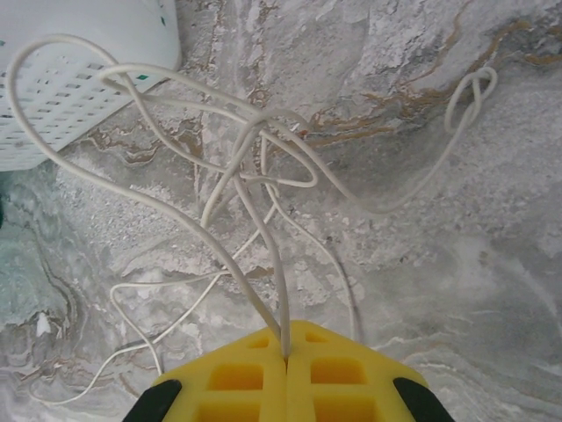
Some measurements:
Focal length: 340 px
How much distance separates the camera from the small knot at x=475, y=88?
A) 120 millimetres
B) 234 millimetres
A)

How much distance separates the camera from the spot at pixel x=202, y=315?
A) 178 millimetres
B) 82 millimetres
A)

How much distance separates the camera from the spot at pixel x=58, y=114?
A) 203 millimetres
B) 366 millimetres
A)

How much distance separates the camera from the spot at pixel x=280, y=99?
A) 116 millimetres
B) 332 millimetres
C) 165 millimetres
D) 234 millimetres
C)

How much distance separates the camera from the spot at pixel x=475, y=339?
A) 336 millimetres
B) 112 millimetres
C) 65 millimetres
D) 194 millimetres
B)

How much distance separates the camera from the spot at pixel x=176, y=309?
A) 188 millimetres
B) 112 millimetres
C) 66 millimetres
D) 39 millimetres
A)

